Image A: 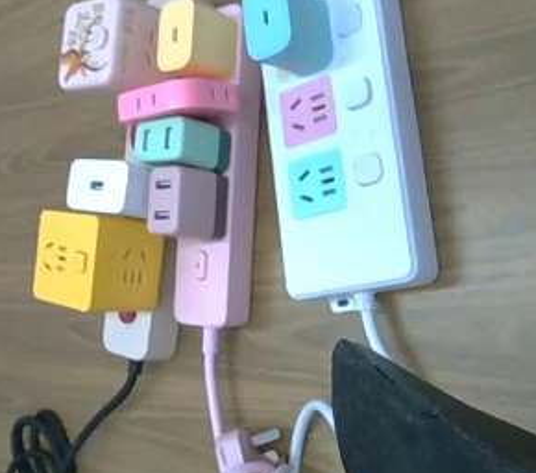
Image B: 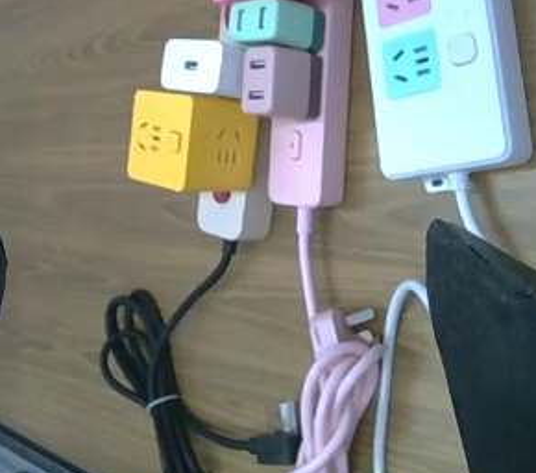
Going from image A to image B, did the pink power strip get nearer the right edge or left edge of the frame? right edge
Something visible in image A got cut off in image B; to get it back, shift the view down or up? up
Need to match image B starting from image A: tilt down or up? down
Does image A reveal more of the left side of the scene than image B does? no
